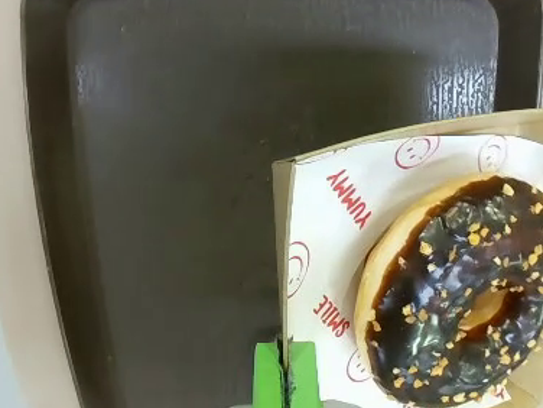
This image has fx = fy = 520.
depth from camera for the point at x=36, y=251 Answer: Estimated at 330mm.
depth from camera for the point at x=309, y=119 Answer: Estimated at 292mm.
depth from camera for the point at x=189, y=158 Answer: Estimated at 303mm.
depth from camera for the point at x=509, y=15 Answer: Estimated at 260mm.
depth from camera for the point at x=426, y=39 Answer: Estimated at 274mm.
